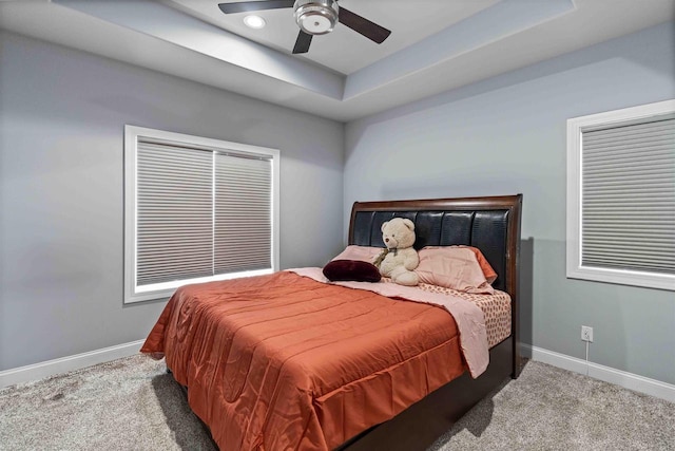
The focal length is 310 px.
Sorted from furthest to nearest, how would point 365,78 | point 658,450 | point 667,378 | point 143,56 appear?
point 365,78
point 143,56
point 667,378
point 658,450

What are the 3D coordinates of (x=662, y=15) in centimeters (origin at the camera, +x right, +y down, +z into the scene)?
(220, -142, 212)

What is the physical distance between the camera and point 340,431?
1201 mm

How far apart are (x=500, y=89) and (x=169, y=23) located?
2.94 meters

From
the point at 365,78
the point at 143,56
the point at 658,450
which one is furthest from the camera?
the point at 365,78

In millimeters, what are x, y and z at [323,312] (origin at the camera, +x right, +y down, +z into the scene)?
(-85, 517, 1872)

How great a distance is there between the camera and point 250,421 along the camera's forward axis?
1255mm

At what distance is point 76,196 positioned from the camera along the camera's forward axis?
2605mm

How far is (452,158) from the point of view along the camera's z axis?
336 centimetres

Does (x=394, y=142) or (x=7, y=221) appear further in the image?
(x=394, y=142)

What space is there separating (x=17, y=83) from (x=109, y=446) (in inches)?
104

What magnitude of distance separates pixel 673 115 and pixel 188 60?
148 inches

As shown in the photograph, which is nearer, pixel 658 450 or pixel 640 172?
pixel 658 450

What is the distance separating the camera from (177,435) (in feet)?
5.89

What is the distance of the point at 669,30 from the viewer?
7.16 ft

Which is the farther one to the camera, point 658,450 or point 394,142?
point 394,142

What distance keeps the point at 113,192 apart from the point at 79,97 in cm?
81

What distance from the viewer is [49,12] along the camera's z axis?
6.97ft

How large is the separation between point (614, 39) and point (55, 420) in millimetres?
4669

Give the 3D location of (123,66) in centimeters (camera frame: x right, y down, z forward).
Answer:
(-191, -143, 280)

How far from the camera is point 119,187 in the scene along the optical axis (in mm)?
2805

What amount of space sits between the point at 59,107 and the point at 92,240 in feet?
3.60

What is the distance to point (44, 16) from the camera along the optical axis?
7.11 feet
